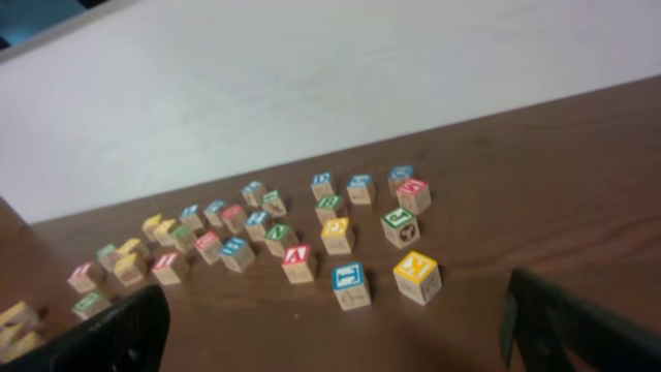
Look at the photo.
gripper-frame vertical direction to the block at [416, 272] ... Down.
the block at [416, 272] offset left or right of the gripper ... 0.079 meters right.
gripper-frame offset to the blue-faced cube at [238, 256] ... 0.114 meters left, then 0.187 meters down, then 0.274 meters forward.
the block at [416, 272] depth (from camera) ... 0.301 meters.
